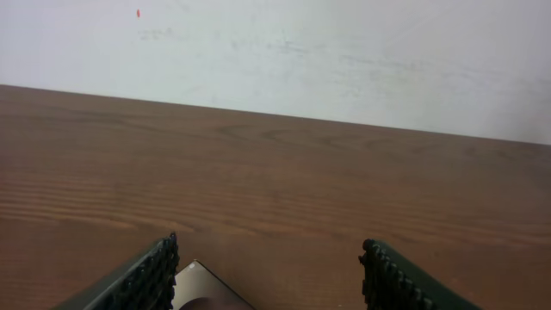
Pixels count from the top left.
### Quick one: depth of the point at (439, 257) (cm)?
Looks like 33.3 cm.

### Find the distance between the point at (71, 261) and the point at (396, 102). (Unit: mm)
It comes to 638 mm.

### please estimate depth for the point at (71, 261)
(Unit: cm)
Estimated at 25.6 cm.

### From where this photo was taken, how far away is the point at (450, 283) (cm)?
About 30.2 cm from the camera.

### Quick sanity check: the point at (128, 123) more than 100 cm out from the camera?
No

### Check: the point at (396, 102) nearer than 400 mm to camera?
No

